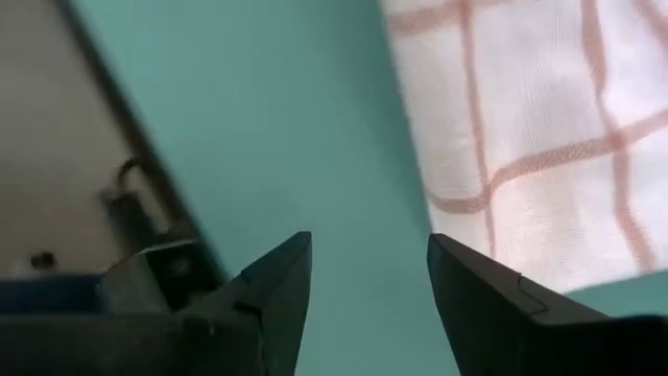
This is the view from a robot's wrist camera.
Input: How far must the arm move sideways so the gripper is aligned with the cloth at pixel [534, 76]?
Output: right: 76 millimeters
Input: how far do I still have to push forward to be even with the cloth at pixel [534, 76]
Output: approx. 59 millimeters
